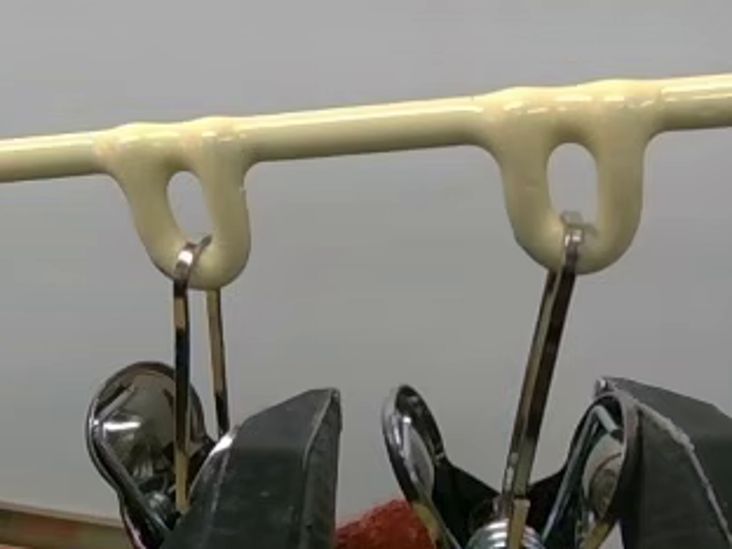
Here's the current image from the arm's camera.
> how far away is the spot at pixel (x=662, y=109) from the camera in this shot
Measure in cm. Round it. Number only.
11
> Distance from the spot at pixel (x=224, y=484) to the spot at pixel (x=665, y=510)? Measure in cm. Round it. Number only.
4
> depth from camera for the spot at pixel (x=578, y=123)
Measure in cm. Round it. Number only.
11
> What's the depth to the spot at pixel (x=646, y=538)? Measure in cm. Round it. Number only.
9
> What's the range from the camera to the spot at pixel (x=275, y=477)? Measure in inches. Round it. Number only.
3
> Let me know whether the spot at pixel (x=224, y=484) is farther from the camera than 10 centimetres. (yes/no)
No.
